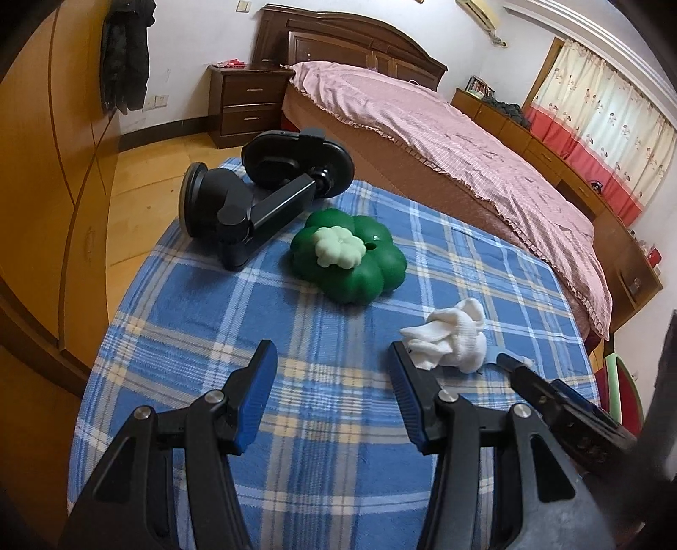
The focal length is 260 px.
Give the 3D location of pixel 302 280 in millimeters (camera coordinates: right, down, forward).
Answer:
(-26, 1, 199)

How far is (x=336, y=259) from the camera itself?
171 millimetres

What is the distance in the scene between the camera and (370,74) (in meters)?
1.429

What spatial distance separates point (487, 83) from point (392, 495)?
13.260ft

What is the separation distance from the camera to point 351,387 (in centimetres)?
15.6

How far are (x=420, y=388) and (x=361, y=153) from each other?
1.103m

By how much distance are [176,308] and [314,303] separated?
0.329 feet

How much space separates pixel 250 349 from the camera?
154 millimetres

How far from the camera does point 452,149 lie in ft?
2.712

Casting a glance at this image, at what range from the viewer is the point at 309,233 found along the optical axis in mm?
192

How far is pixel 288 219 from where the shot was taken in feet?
0.672

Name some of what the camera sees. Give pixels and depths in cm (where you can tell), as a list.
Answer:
- white glove [455,339]: 15.7 cm
- wooden wardrobe [51,191]
- black phone mount [283,202]: 18.5 cm
- dark nightstand [250,106]: 120.9 cm
- pink cover [466,140]: 114.1 cm
- blue plaid tablecloth [296,330]: 17.2 cm

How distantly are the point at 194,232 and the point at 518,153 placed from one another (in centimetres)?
327.6

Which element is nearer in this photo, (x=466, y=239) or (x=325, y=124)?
(x=466, y=239)

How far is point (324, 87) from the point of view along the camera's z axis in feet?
3.618

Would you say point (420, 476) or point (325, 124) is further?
point (325, 124)

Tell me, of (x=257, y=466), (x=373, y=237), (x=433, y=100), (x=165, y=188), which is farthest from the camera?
(x=433, y=100)

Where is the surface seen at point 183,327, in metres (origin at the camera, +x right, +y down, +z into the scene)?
(-0.100, 0.031, 0.149)
